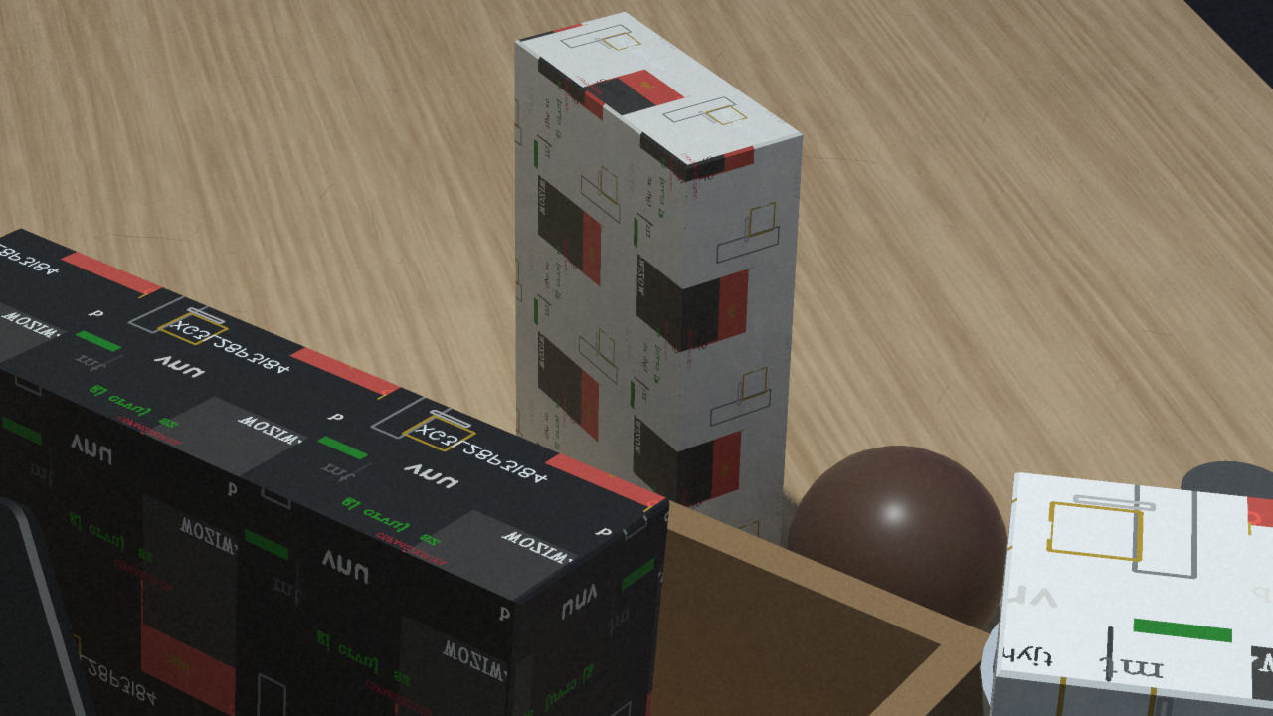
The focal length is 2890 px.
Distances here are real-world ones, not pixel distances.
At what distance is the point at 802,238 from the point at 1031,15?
0.228 m

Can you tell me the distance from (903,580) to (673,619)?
68 millimetres

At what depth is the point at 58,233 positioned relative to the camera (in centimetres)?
108.5

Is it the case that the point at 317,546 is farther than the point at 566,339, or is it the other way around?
the point at 566,339

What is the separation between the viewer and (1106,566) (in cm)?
46.2

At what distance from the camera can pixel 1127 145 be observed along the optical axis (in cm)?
116.1

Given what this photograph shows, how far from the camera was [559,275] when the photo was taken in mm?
881

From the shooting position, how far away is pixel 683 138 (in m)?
0.811

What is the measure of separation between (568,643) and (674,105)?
24.8 centimetres

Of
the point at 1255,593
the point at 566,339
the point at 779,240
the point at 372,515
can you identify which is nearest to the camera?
the point at 1255,593

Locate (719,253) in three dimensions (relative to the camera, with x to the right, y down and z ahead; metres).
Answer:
(0.024, -0.030, 0.820)

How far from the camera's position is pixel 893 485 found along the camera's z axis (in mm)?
839

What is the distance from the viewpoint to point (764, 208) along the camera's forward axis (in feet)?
2.695

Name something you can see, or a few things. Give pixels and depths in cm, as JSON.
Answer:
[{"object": "box", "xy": [654, 269], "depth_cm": 82.9}]

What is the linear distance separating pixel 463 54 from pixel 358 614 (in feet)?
2.036

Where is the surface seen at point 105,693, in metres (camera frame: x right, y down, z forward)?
(-0.127, 0.080, 0.689)

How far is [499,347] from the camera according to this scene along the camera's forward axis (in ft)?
3.355

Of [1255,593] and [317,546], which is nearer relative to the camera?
[1255,593]
